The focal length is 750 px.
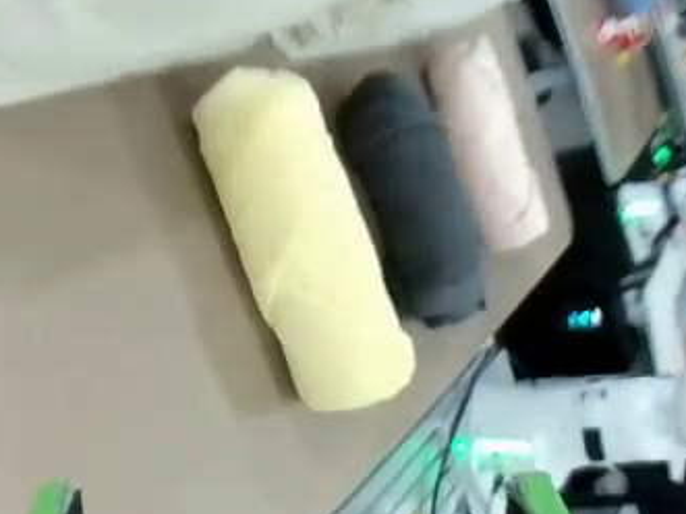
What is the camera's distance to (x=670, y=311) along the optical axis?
210.6 cm

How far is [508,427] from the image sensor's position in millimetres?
963

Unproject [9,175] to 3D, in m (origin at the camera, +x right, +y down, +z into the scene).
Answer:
(-0.166, -0.042, 0.350)

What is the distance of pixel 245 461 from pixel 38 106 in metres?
0.24

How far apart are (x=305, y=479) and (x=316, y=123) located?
235 millimetres

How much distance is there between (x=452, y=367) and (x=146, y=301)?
35.8 cm

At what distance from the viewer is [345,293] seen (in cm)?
45.4

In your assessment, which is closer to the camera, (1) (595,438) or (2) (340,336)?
(2) (340,336)

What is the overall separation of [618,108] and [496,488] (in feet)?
4.81

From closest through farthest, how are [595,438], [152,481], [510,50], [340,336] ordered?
[152,481] → [340,336] → [595,438] → [510,50]

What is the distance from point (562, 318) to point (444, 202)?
177.7 centimetres

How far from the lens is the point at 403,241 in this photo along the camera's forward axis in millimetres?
591

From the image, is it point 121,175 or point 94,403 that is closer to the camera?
point 94,403

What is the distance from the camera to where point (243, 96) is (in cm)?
42.8

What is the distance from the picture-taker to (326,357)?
45.6cm

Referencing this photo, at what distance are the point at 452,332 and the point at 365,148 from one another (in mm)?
212

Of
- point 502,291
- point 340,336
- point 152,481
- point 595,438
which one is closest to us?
point 152,481

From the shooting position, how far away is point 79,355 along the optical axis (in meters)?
0.37

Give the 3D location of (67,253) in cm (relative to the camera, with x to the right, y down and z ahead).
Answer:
(-14.2, -0.2, 37.2)

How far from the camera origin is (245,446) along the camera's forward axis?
45.2 cm

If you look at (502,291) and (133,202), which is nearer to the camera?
(133,202)

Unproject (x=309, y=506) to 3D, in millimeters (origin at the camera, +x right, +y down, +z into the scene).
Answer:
(-21, 169, 491)

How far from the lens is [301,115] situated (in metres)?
0.45
